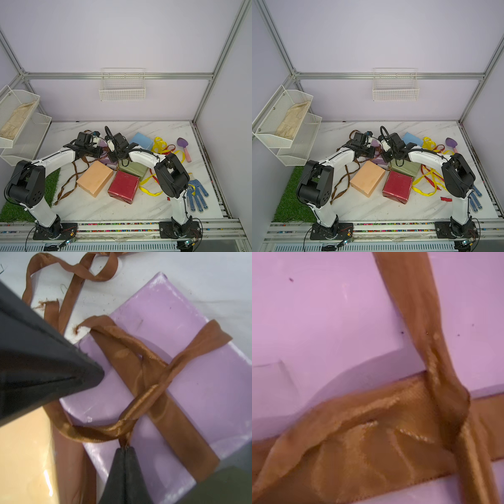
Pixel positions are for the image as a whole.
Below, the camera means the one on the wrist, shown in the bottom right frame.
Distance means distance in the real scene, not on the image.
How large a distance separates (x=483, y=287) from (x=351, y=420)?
6.8cm

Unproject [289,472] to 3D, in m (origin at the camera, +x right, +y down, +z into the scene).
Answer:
(-0.024, 0.024, 0.092)

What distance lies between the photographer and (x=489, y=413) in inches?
4.58

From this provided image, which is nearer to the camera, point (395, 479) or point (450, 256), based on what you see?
point (395, 479)

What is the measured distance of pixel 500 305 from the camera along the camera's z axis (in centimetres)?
12.6

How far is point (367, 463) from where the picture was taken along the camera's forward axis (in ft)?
0.327

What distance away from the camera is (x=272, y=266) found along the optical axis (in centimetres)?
10.0

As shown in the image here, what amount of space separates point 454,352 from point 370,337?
0.030m

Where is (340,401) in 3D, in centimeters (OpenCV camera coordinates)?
(-1.1, 0.6, 9.9)

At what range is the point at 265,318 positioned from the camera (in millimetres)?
98

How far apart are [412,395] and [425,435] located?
0.038ft

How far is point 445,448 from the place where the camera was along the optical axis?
106mm

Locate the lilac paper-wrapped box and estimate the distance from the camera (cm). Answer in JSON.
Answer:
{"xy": [309, 316], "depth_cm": 10.2}

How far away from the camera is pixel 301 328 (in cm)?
10.0

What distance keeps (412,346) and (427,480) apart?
0.128 ft

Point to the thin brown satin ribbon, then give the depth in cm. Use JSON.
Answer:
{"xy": [362, 463], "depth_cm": 9.9}

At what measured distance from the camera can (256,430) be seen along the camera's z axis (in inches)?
3.69

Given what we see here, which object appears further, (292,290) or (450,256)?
(450,256)
